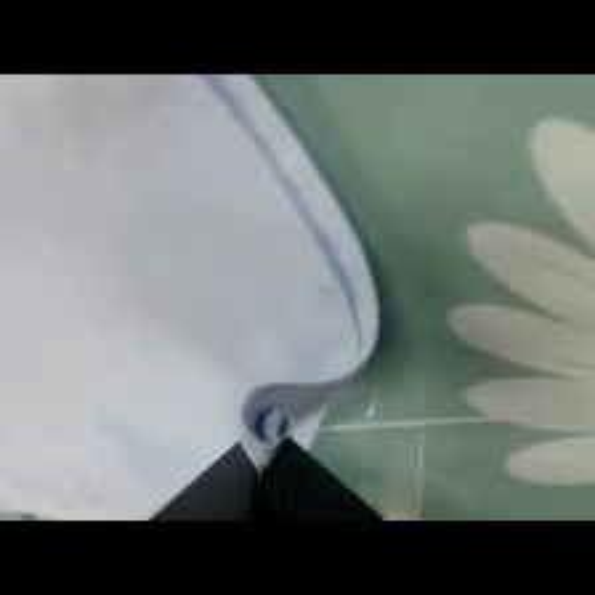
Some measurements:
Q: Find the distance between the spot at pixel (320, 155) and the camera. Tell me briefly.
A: 137 mm.
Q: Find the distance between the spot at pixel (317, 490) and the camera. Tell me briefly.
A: 147 mm.
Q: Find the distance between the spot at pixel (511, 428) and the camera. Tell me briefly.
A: 158 mm.
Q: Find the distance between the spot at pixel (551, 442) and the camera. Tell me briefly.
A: 155 mm.
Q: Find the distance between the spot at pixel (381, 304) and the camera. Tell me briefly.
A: 153 mm.
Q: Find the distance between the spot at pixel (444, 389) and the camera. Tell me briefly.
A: 161 mm.
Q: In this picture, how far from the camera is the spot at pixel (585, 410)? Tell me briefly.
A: Maybe 144 mm.
